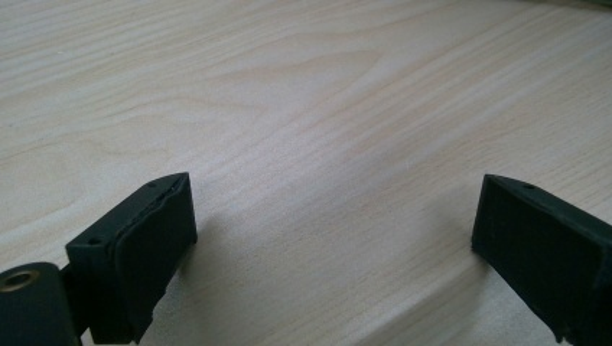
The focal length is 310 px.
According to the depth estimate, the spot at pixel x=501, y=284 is 3.7 in from the camera.
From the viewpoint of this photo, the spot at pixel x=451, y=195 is 4.2 in away.
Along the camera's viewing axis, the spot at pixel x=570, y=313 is 2.4 in out.
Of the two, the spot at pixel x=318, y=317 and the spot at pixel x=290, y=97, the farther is the spot at pixel x=290, y=97.
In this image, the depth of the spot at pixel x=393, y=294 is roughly 3.6 in.
